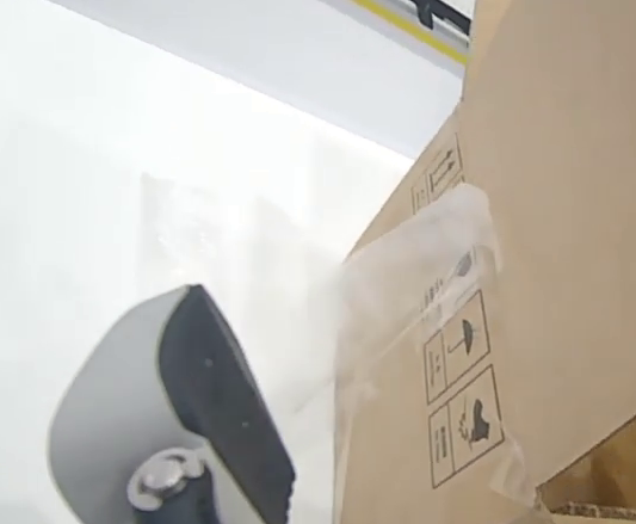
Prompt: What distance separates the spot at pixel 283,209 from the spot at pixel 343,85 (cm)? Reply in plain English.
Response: The distance of the spot at pixel 283,209 from the spot at pixel 343,85 is about 148.2 cm.

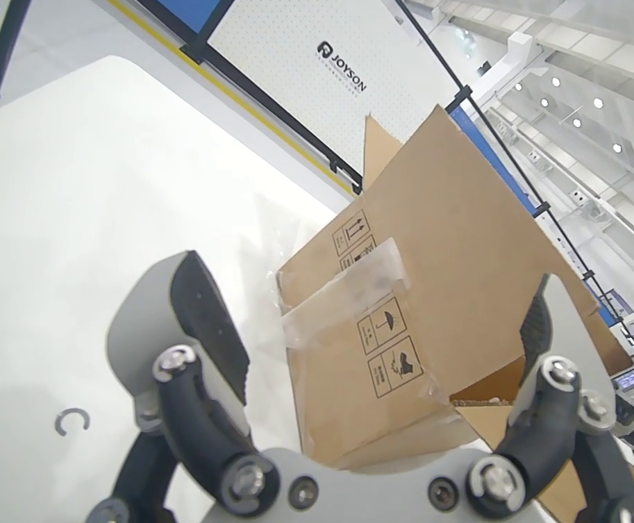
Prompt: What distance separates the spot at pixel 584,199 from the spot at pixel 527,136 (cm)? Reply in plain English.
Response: The distance of the spot at pixel 584,199 from the spot at pixel 527,136 is about 202.5 cm.

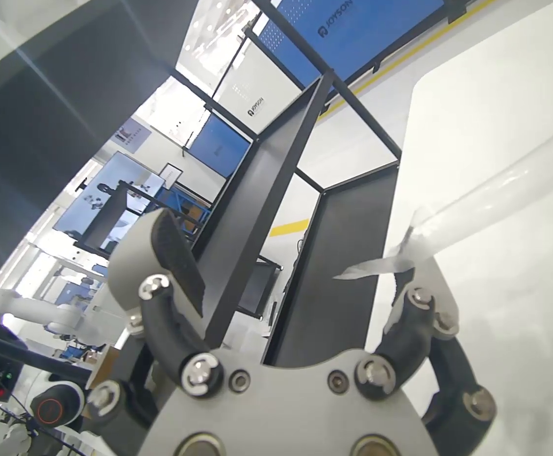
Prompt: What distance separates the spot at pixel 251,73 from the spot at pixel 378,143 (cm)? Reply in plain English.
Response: The distance of the spot at pixel 251,73 from the spot at pixel 378,143 is about 192.1 cm.

